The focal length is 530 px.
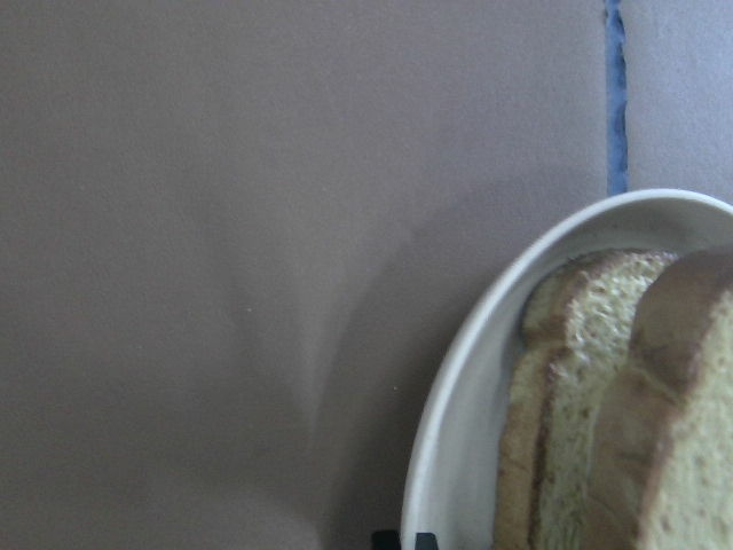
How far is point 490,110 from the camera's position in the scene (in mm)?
183

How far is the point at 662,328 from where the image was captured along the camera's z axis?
0.128 m

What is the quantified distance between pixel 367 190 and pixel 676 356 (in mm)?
95

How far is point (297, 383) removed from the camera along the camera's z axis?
0.159 m

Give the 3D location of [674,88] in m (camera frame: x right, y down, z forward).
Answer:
(0.125, -0.077, 0.216)

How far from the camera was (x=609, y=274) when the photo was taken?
0.547 ft

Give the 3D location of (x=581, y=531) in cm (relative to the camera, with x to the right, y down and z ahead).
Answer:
(5.5, 6.5, 13.7)

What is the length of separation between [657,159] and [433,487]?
0.509 ft

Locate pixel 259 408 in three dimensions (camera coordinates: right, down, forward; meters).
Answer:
(-0.031, 0.038, 0.155)

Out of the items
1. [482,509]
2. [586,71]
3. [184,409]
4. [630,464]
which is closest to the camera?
[630,464]

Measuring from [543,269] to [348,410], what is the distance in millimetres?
78

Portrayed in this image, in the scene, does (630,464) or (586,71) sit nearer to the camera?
(630,464)

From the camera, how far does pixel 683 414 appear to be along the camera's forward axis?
0.404 feet

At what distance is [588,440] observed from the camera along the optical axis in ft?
0.478

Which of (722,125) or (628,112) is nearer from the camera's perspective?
(628,112)

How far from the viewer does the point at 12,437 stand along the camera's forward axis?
0.436 feet

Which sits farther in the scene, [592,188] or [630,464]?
[592,188]

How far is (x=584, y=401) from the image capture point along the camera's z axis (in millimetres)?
151

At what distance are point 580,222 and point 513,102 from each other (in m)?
0.048

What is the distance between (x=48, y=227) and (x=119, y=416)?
5.2cm

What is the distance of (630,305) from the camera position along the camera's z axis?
16.5 centimetres

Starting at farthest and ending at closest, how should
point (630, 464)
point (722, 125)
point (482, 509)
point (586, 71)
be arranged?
point (722, 125) → point (586, 71) → point (482, 509) → point (630, 464)

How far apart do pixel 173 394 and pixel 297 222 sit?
60mm
